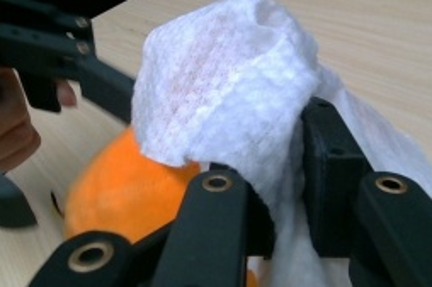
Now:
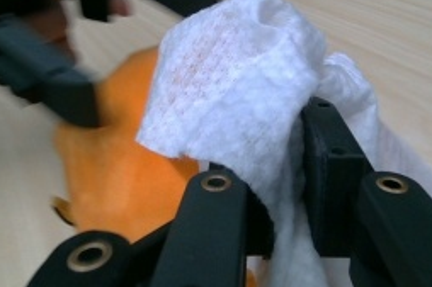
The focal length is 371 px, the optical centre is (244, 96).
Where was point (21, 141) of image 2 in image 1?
out of view
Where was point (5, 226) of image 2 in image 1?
out of view
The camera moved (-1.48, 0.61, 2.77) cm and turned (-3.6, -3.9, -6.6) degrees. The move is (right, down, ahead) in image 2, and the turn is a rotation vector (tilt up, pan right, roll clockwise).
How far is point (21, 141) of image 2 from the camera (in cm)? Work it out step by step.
Same point in image 1: out of view, so can't triangulate
Estimated depth ≈ 28.2 cm
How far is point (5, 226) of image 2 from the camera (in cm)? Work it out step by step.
Same point in image 1: out of view, so can't triangulate
Estimated depth ≈ 22.1 cm
